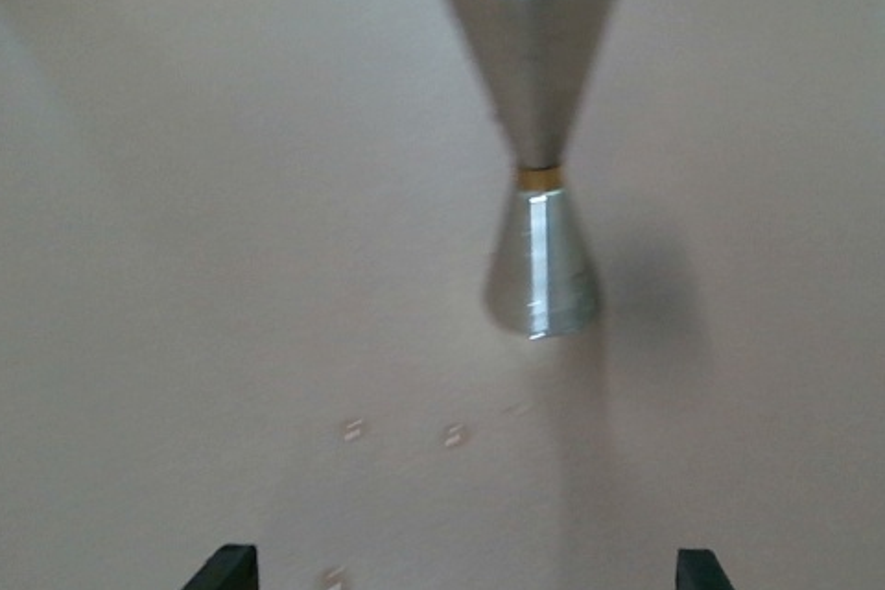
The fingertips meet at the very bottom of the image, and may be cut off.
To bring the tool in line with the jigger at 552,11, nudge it right.
